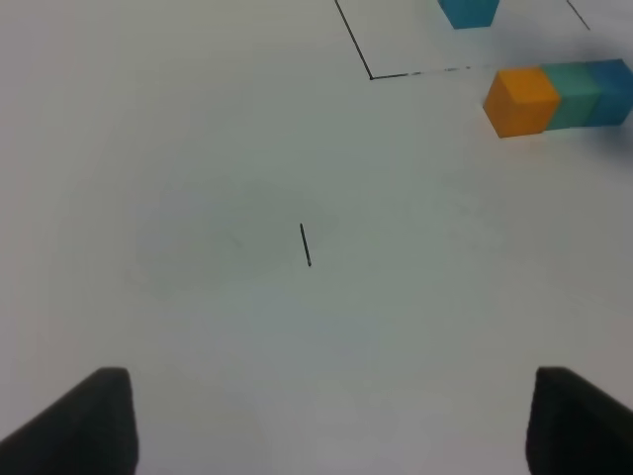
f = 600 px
width of the orange block at (521, 103)? No need to be exact.
0.06 m.
Can you estimate how far the orange block at (521, 103) is from the blue block at (611, 76)? No need to be exact.
0.08 m.
